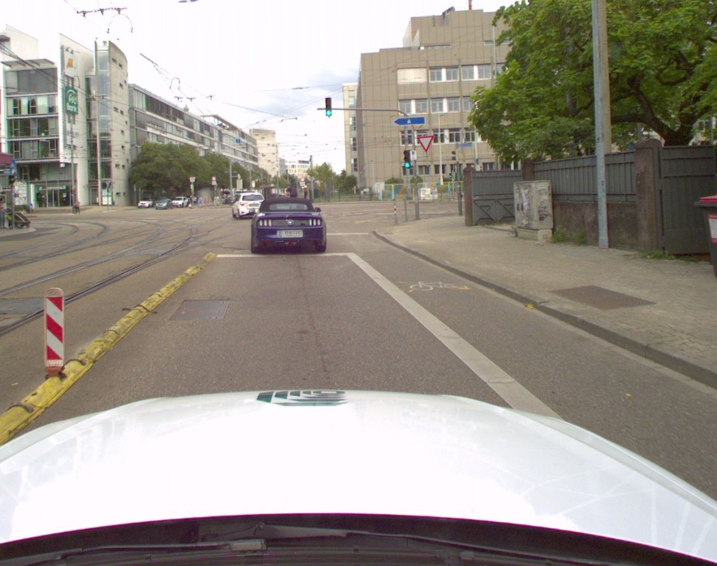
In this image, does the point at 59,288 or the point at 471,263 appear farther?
the point at 471,263

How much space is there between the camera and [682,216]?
31.9 feet

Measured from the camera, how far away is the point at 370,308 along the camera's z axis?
7143 millimetres

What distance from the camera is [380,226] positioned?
21442mm

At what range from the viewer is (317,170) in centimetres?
6947

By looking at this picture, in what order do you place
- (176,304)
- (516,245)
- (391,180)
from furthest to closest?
(391,180) → (516,245) → (176,304)

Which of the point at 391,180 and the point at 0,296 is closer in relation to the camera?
the point at 0,296

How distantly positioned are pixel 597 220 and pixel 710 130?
24.0 metres

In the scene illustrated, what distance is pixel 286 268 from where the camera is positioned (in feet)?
35.3

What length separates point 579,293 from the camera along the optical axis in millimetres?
7424

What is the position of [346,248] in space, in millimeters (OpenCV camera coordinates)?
(-400, -948, 14427)

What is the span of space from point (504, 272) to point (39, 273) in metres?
9.00

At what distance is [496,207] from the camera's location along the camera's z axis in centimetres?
1847

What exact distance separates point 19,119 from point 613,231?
270 feet

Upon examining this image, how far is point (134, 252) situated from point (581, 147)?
11.8 m

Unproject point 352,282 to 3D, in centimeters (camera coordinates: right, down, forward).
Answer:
(-14, -4, 924)

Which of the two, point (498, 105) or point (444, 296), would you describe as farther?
point (498, 105)

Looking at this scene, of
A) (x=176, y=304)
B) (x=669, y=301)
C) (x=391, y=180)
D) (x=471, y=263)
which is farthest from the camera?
(x=391, y=180)

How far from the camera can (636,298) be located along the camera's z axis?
22.8 ft

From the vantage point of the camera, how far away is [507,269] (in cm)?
964

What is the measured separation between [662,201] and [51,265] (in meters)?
12.3

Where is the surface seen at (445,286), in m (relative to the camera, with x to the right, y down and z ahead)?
(1.29, 0.00, 8.74)

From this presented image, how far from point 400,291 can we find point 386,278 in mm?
1228
